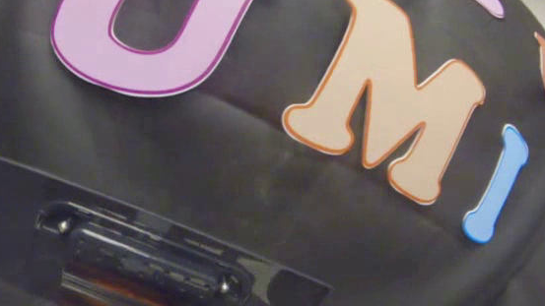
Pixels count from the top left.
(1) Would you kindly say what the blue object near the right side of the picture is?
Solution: It is a blue letter shape that looks like an I.
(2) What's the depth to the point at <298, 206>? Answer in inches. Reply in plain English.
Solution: Measured from the camera, the point at <298, 206> is 18.1 inches away.
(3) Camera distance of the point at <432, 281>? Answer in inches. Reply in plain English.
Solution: The depth at the point at <432, 281> is 21.5 inches.
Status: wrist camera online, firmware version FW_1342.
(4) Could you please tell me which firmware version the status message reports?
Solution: The reported firmware version is FW_1342.
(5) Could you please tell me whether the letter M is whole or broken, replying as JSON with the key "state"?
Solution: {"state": "whole"}
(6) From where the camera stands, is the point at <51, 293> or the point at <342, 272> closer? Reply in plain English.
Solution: The nearer to the camera, of the point at <51, 293> and the point at <342, 272>, is the point at <51, 293>.
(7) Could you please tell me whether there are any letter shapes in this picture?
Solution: Yes, there are.
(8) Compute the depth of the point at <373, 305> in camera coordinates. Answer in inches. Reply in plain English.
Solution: The estimated depth of the point at <373, 305> from the camera is 20.8 inches.
